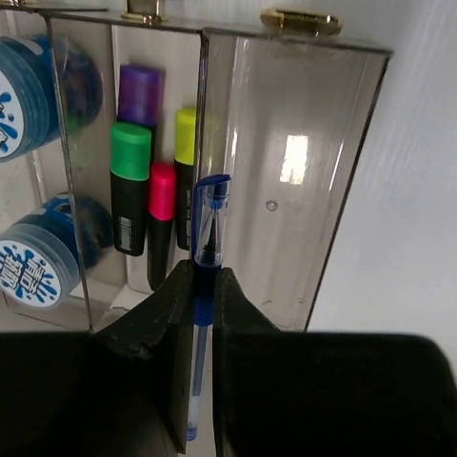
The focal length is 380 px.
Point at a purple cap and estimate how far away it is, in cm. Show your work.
Pixel: (140, 94)
Endpoints: (138, 124), (142, 66)
Size in the image = sqrt((142 - 138)**2 + (124 - 66)**2) = 58 px
Physical size ~ 3.4 cm
Depth = focal length * physical size / size in the image = 380 * 3.4 / 58 = 22.3 cm
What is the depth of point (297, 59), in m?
0.214
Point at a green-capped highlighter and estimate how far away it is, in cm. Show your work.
Pixel: (129, 164)
Endpoints: (110, 188), (148, 189)
Size in the image = sqrt((148 - 110)**2 + (189 - 188)**2) = 38 px
Physical size ~ 2.5 cm
Depth = focal length * physical size / size in the image = 380 * 2.5 / 38 = 25.0 cm
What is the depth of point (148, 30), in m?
0.226
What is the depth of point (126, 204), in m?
0.259
